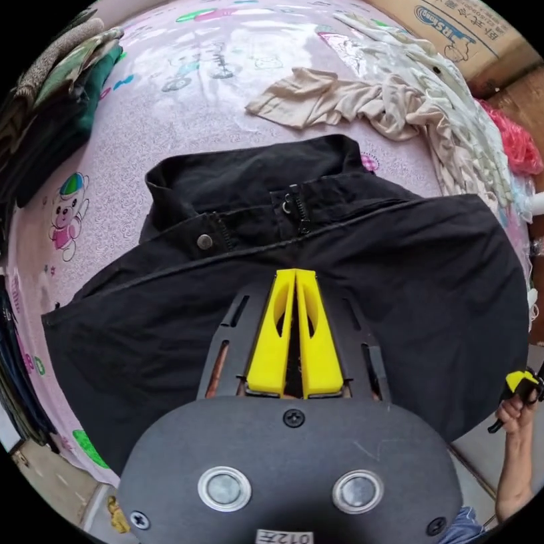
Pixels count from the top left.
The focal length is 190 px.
How far is point [261, 369] from me, looking through this camera? [meters] Number only. -> 0.066
How far back from the lens is point [259, 187]? [meters] Number only. -> 0.173
whether point [274, 366] is farther from the viewer than point [306, 120]
True or false? -> false
In this image, is point [346, 324] over 0.15 m away from the camera? True or false? -> false
So how far is point [274, 366] from point [261, 369]? [meters] Number only. -> 0.005
Quick check: how far is point [306, 120] from point [346, 324]? [meters] Number only. -> 0.231
Can you tell me which is farther away, point [282, 283] or point [441, 181]? -> point [441, 181]
Distance of point [441, 181] relative to point [282, 283]? [meters] Number only. -> 0.298
